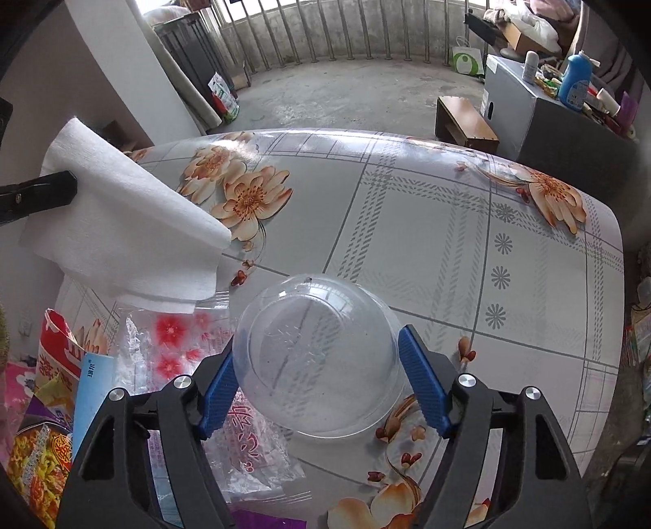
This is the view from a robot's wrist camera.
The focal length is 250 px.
(1) I'd like the distance from the camera to pixel 466,231.
Solution: 149 mm
(2) Tell me the depth offset from pixel 345,199 to pixel 326,86.
Solution: 1071 mm
(3) distance from camera to pixel 201,378?
Solution: 72 mm
(4) What is the distance between the camera and pixel 298,250?
Solution: 172 mm
(5) Which is the more distant of pixel 456,251 and pixel 333,136?
Solution: Pixel 333,136
(6) Find the distance between pixel 201,378 and pixel 345,199.
Solution: 153 mm
